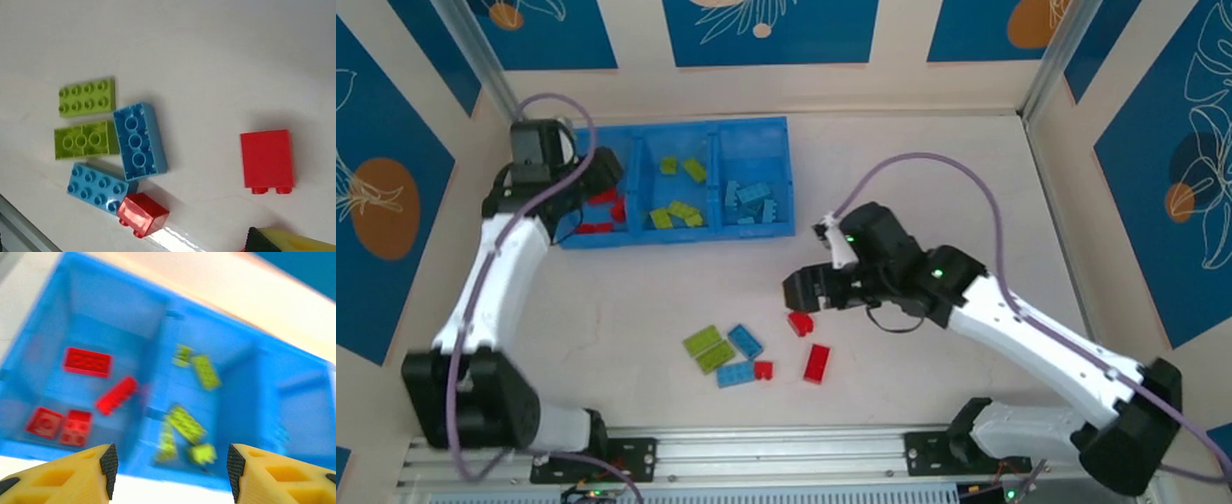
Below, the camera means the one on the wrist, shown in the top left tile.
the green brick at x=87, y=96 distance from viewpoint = 33.9 centimeters
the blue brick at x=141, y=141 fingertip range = 19.7 centimeters
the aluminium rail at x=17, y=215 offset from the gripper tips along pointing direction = 22.7 centimeters
